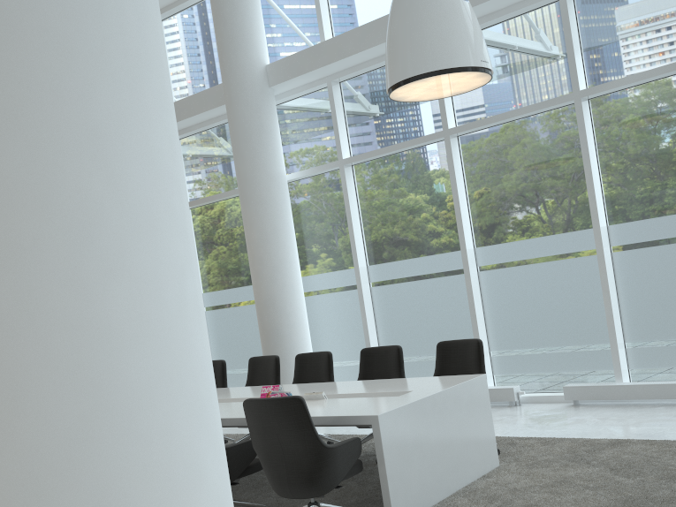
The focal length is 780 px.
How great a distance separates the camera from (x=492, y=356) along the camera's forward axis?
9.11 metres

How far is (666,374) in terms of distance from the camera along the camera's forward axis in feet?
25.7

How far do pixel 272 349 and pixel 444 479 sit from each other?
4902 mm

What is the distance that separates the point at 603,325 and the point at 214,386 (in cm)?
695

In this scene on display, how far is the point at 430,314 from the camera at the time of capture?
961 cm

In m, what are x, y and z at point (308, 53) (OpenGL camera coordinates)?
(-0.36, 2.48, -9.87)

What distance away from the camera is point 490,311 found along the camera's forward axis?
9.09 m

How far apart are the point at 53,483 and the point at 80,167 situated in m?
0.70

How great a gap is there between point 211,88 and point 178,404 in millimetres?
9590

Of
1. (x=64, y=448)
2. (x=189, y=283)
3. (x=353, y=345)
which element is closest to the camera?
(x=64, y=448)

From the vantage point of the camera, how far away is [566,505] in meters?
4.86

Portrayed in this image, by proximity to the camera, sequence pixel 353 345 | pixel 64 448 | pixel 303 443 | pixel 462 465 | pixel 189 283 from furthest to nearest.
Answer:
pixel 353 345
pixel 462 465
pixel 303 443
pixel 189 283
pixel 64 448

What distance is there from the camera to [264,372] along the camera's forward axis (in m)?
8.24

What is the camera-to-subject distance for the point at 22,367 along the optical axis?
1.70m

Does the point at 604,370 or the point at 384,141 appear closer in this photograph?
the point at 604,370

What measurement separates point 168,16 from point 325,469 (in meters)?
9.28

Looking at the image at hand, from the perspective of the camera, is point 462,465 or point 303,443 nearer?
point 303,443

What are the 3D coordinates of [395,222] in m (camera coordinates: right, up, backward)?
(0.72, 0.39, -9.86)

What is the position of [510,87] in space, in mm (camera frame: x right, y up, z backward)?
(1900, 1833, -8776)

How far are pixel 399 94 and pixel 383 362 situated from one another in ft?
8.00

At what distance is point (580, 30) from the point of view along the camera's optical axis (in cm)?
824

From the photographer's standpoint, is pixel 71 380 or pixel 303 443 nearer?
pixel 71 380

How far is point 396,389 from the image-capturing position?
5976 millimetres
